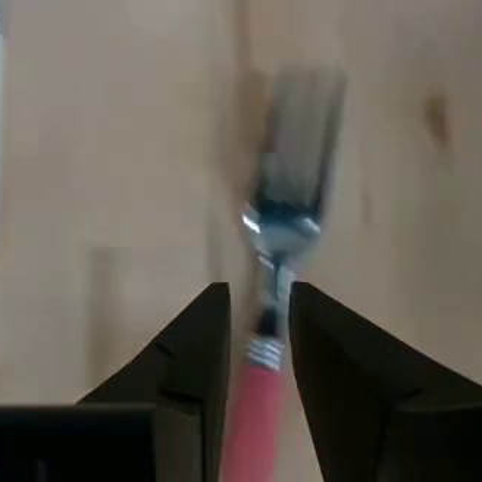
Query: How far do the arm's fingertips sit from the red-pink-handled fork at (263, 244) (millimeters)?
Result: Roughly 59 mm.
